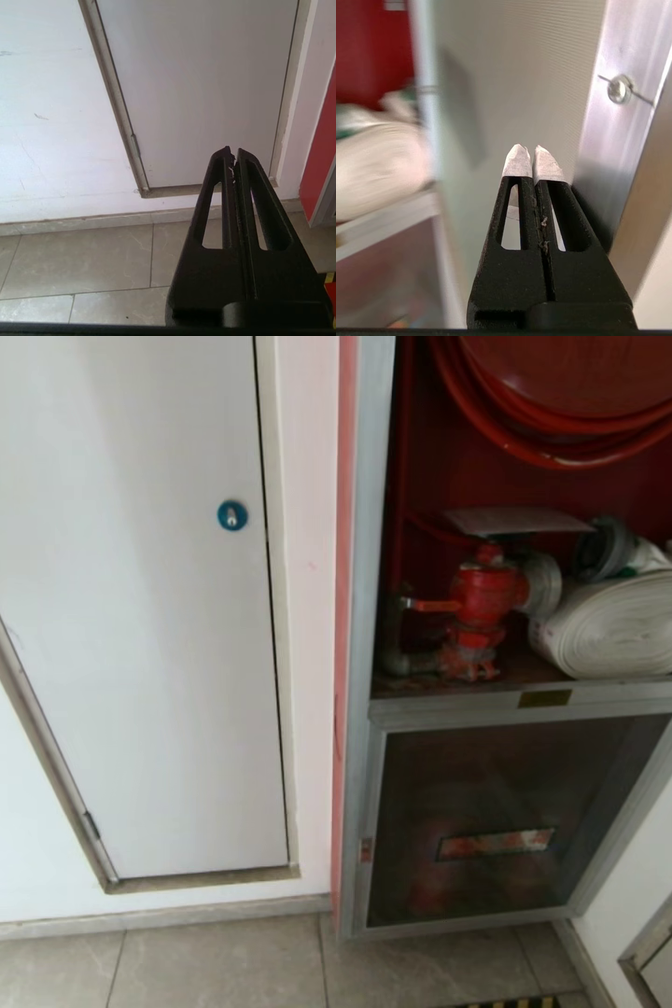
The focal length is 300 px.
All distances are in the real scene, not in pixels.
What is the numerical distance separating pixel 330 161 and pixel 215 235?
24.63 inches

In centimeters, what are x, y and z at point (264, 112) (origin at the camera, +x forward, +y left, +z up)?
(99.0, -32.6, 18.8)

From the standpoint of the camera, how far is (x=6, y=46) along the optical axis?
0.838 m

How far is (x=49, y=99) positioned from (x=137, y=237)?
0.699 m

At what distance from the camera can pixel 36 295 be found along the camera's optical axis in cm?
129.0

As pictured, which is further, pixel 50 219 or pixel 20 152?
pixel 50 219

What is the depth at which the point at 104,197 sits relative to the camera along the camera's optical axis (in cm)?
130.0

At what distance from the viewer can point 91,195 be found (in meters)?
1.296

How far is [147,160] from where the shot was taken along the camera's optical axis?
1173mm

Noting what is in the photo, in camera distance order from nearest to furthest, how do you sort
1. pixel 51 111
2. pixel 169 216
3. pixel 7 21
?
pixel 7 21
pixel 51 111
pixel 169 216

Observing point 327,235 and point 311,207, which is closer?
point 311,207

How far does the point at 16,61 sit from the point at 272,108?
76.0 cm

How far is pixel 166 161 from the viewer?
117.4cm

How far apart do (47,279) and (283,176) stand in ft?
3.480

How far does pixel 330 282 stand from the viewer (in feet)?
3.646

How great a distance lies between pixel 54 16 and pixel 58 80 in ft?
0.586

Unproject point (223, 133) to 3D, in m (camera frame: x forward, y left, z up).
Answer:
(1.061, -0.200, 0.124)

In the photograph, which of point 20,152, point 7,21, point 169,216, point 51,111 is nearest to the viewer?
point 7,21

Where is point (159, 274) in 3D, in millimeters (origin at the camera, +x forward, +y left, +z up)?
(1250, 30, -432)

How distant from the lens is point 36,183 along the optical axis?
1241 mm

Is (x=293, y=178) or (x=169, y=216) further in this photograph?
(x=169, y=216)

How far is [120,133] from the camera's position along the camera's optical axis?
1.034 meters

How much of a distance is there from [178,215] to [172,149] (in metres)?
0.370
